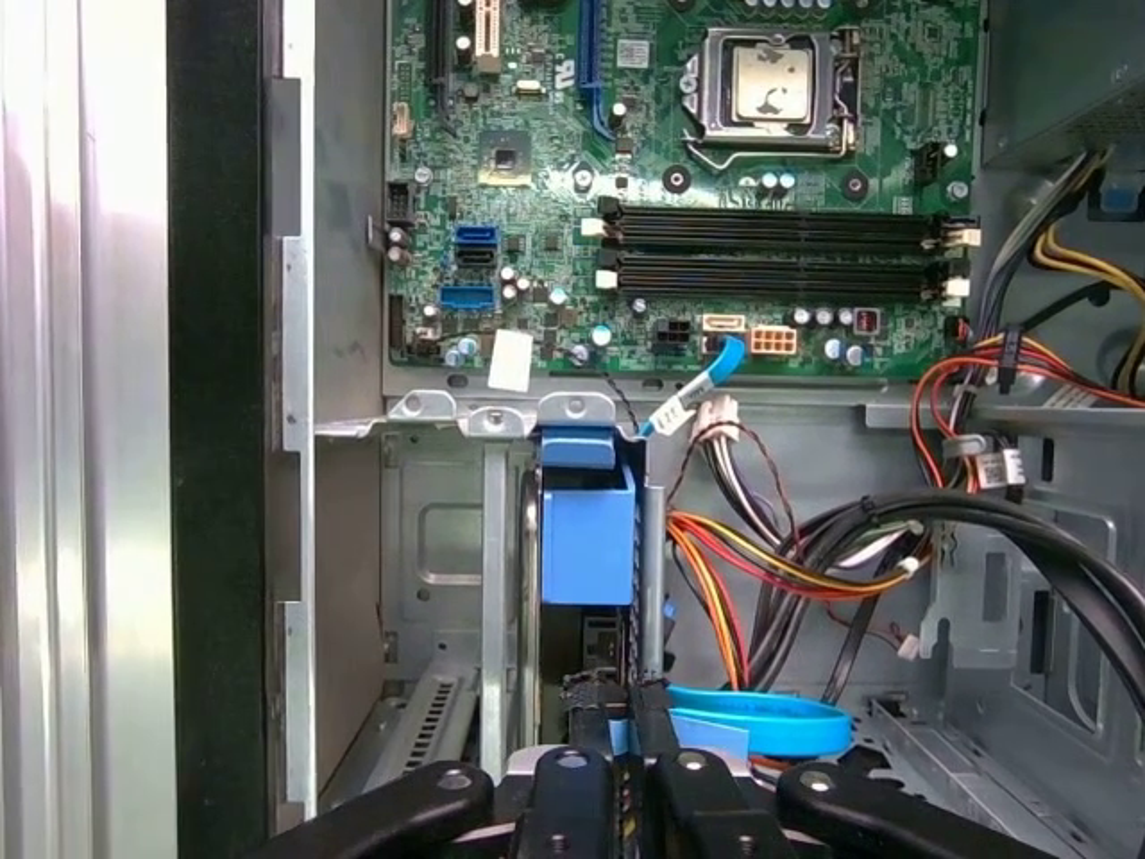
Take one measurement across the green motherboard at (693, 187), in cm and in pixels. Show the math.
True size ≈ 24.5 cm
Edges: (388, 184), (971, 190)
Size in pixels = √((971 - 388)² + (190 - 184)²) = 583 px
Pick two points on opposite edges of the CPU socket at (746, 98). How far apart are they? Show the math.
True size ≈ 7.3 cm
Edges: (684, 99), (857, 97)
Size in pixels = √((857 - 684)² + (99 - 97)²) = 173 px
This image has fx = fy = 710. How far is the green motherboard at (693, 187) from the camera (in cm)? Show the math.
Distance from the camera = focal length × true size / size in pixels = 710 × 24.5 / 583 = 29.8 cm
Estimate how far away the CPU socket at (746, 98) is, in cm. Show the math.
Distance from the camera = focal length × true size / size in pixels = 710 × 7.3 / 173 = 30.0 cm
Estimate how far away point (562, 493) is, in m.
0.16
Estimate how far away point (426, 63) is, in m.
0.29
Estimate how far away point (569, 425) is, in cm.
15.9
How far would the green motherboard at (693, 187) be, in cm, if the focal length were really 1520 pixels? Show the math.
Distance from the camera = focal length × true size / size in pixels = 1520 × 24.5 / 583 = 63.9 cm
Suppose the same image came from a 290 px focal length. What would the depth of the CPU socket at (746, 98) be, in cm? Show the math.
Distance from the camera = focal length × true size / size in pixels = 290 × 7.3 / 173 = 12.2 cm
